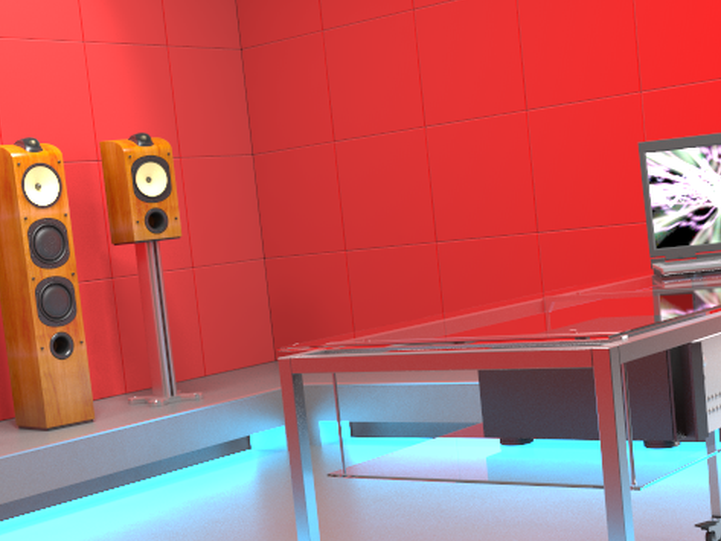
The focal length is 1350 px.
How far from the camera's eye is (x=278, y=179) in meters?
6.45

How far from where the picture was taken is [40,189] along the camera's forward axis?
190 inches

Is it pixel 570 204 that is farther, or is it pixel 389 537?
pixel 570 204

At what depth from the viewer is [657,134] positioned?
530cm

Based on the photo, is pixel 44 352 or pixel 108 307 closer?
pixel 44 352

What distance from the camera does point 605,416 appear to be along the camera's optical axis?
1.73 meters

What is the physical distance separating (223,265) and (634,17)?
2169 millimetres

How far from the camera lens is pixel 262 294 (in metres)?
6.52

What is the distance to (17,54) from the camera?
543cm

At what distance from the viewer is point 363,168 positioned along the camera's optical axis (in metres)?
6.14

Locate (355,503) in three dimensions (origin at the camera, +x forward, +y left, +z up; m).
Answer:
(4.20, 0.01, -0.73)

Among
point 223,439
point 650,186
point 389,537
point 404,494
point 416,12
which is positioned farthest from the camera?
point 416,12

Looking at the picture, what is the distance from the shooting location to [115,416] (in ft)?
16.4

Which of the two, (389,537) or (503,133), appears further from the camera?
(503,133)

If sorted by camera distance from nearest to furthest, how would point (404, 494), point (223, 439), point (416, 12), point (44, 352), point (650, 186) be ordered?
1. point (650, 186)
2. point (404, 494)
3. point (44, 352)
4. point (223, 439)
5. point (416, 12)

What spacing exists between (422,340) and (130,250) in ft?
13.4

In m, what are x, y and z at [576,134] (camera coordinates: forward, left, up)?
(5.50, -0.86, 0.54)

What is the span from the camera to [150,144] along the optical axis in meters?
5.23

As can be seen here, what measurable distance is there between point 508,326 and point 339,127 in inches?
169

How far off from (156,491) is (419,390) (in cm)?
106

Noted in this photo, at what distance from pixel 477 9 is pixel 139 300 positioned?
1.89 meters

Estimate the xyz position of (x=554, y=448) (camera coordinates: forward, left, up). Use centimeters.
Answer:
(213, -30, -28)

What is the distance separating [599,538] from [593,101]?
242 cm
